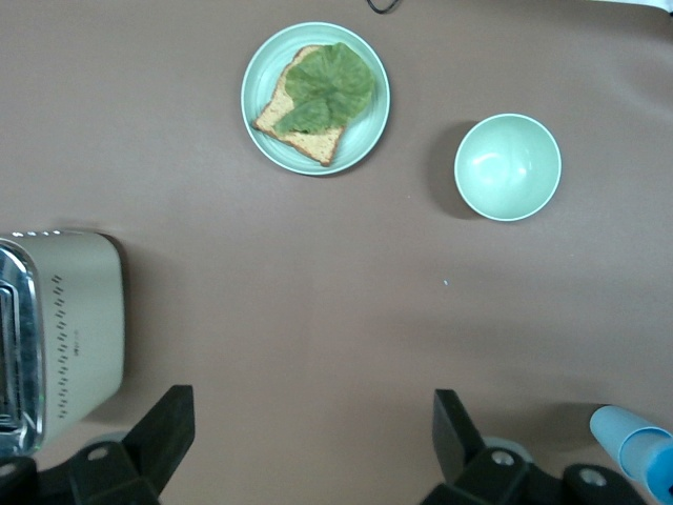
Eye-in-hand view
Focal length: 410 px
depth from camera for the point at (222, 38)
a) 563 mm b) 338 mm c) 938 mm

a

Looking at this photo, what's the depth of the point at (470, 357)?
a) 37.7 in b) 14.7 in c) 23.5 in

c

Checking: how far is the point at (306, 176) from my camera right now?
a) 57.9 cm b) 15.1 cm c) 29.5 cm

a

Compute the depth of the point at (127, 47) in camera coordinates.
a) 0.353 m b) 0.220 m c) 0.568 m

c

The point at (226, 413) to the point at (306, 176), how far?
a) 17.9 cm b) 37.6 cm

b

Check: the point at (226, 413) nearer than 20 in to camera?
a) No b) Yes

a

